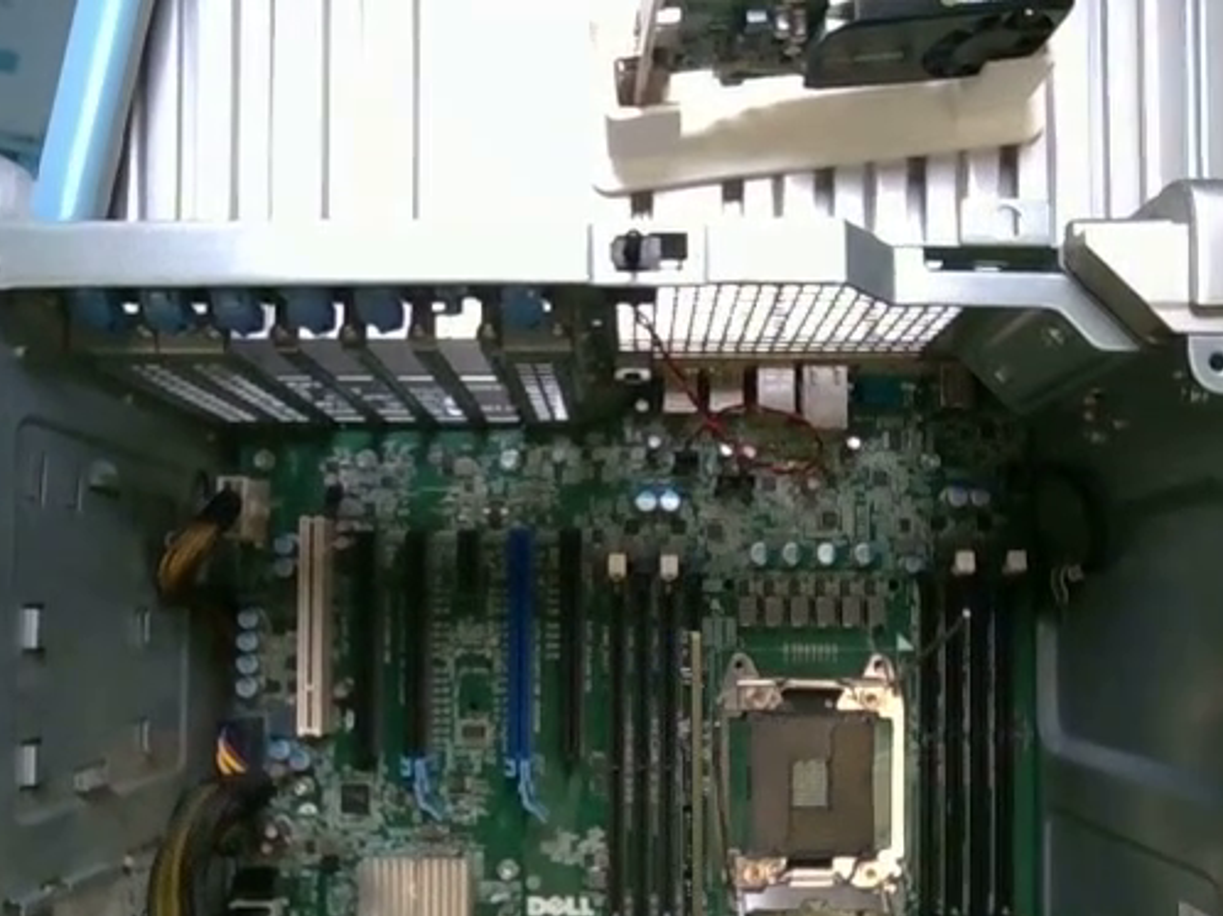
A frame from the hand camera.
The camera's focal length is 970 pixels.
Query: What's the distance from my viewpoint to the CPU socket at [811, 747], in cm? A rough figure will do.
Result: ~39 cm
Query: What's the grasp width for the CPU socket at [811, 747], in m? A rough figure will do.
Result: ~0.07 m
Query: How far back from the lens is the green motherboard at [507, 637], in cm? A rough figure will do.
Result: ~39 cm
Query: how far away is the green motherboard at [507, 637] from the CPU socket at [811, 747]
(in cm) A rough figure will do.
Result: ~13 cm
